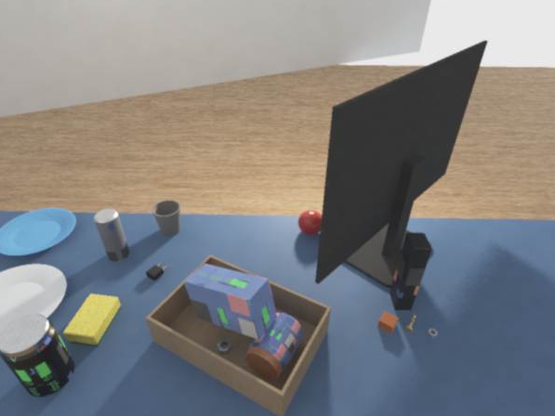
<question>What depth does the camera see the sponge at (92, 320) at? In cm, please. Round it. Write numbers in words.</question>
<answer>Seventy-five centimetres.</answer>
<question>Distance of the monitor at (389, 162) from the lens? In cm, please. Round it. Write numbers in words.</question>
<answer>Seventy-four centimetres.</answer>
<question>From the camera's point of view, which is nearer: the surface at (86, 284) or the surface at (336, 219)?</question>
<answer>The surface at (336, 219).</answer>
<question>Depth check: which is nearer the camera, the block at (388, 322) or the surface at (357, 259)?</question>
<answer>The block at (388, 322).</answer>
